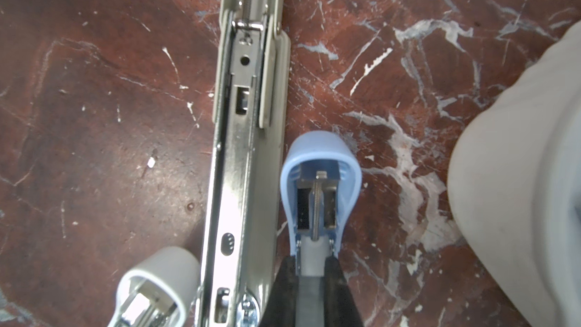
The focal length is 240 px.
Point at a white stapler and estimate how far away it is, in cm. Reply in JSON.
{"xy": [152, 283], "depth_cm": 8.6}
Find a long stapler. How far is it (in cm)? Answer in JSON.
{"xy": [240, 136], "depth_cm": 10.1}
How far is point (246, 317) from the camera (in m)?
0.114
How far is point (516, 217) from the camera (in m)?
0.074
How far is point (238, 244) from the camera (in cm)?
9.9
